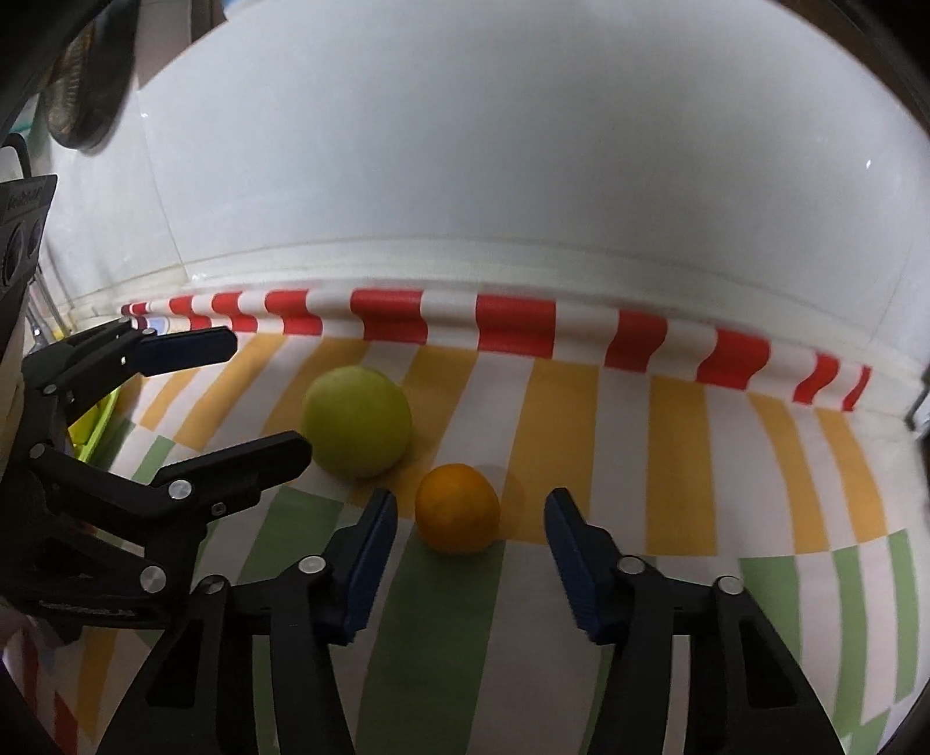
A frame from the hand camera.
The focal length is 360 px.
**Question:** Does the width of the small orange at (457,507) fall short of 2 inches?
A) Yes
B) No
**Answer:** A) Yes

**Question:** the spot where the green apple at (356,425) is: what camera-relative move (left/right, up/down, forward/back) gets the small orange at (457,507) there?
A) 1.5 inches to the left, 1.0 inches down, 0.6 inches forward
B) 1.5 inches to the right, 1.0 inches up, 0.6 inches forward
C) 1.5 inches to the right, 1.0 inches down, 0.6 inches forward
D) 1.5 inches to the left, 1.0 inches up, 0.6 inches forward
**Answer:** D) 1.5 inches to the left, 1.0 inches up, 0.6 inches forward

